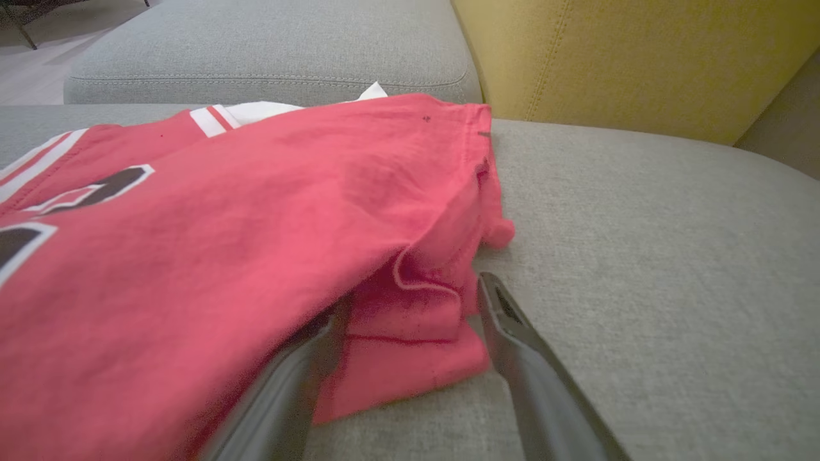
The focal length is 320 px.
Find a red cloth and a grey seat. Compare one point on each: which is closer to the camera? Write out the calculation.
Red cloth: at (331, 200), depth: about 10.1 cm
Grey seat: at (269, 55), depth: about 37.2 cm
Compare the depths: 10.1 < 37.2
Closer: red cloth
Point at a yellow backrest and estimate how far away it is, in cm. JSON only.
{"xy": [656, 66], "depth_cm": 30.4}
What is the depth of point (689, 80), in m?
0.310
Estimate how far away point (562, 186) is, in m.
0.186
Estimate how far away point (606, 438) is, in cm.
5.5
